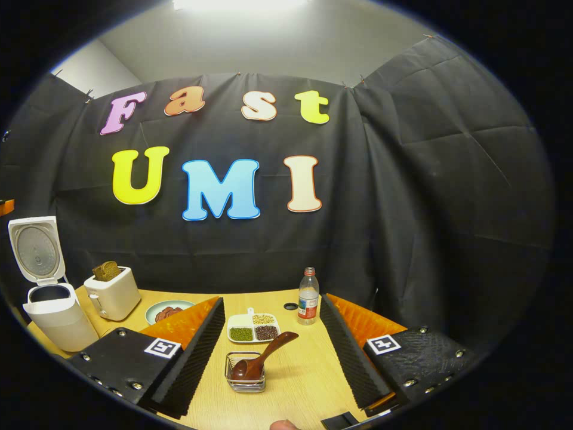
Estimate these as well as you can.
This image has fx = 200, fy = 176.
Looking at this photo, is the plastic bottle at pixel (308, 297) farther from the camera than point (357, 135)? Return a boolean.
false
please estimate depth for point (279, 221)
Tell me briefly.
About 35.0 in from the camera.
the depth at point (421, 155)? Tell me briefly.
23.3 in, roughly.
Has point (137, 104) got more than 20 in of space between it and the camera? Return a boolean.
true
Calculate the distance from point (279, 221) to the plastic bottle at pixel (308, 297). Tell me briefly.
~18.0 in
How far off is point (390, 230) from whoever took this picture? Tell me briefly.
It's 28.6 in away.
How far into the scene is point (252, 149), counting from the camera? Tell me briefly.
Somewhere near 34.0 in.
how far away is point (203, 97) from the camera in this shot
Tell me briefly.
31.2 in from the camera.
